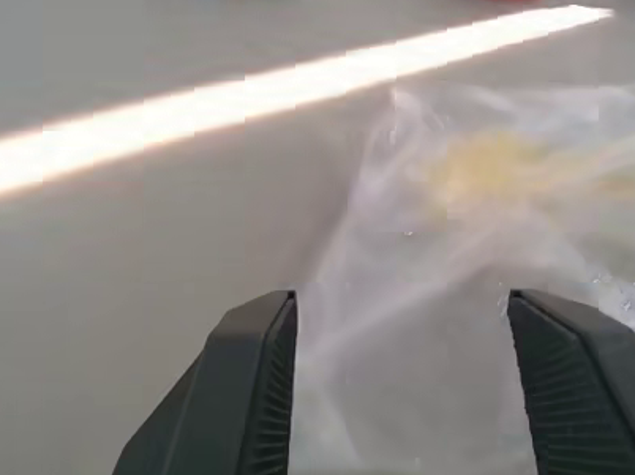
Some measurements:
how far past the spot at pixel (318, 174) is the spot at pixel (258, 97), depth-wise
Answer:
Roughly 0.045 metres.
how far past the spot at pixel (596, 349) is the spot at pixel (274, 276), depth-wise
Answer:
Roughly 0.145 metres.
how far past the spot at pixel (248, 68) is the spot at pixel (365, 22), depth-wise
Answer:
Roughly 0.061 metres.
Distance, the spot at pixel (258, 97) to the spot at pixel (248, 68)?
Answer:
Roughly 0.029 metres.
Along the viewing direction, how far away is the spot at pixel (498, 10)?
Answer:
Roughly 0.455 metres.
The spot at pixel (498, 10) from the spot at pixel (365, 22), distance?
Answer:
Roughly 0.124 metres.
